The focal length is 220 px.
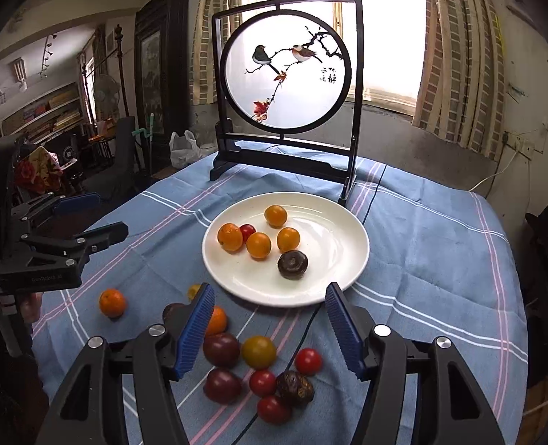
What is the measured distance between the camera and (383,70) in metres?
0.814

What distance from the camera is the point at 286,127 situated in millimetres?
478

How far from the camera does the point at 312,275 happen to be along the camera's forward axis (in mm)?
309

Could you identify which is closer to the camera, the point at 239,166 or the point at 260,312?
the point at 260,312

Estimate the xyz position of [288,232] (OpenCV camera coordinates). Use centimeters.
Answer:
(2.2, 1.5, 34.2)

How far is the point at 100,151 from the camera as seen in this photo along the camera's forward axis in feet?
8.802

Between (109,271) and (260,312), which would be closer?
(260,312)

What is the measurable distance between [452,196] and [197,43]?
137.4cm

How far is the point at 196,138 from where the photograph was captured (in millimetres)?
1549

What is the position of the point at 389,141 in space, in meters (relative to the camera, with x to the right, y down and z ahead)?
(0.574, -0.406, 0.959)

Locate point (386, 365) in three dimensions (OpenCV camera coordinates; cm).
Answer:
(3.7, 4.6, 5.5)

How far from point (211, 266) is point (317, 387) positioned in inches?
8.11

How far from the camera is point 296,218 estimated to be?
0.413 metres

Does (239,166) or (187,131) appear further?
(187,131)

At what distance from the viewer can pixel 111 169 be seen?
164.0 cm

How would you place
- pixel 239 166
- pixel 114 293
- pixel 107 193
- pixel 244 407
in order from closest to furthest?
pixel 244 407 < pixel 114 293 < pixel 239 166 < pixel 107 193

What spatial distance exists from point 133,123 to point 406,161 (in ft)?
6.849

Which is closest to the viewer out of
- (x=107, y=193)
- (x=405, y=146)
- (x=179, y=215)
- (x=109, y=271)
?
(x=109, y=271)

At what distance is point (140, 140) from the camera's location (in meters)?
1.728

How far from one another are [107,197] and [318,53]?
1902 millimetres

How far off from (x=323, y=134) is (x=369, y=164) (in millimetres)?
609

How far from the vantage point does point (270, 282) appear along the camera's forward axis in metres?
0.301
